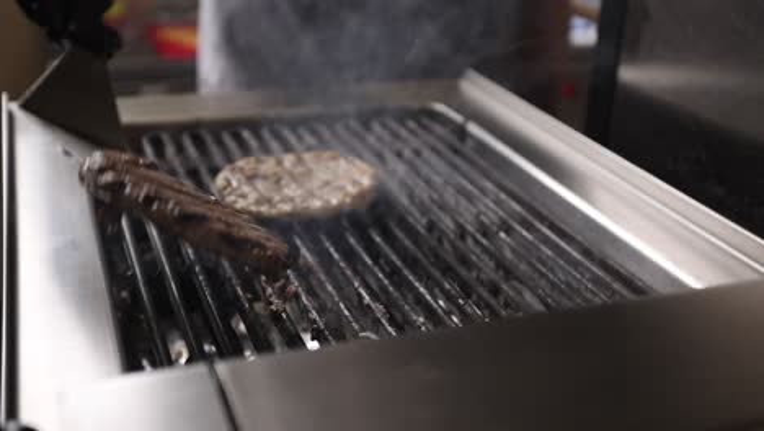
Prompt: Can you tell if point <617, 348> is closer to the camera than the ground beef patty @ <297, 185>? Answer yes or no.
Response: yes

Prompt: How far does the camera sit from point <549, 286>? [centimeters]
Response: 79.7 cm

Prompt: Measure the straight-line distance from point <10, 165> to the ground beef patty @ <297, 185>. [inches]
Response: 8.2 in

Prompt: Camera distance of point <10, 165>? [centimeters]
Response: 80.8 cm

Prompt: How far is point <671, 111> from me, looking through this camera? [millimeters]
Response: 885 mm

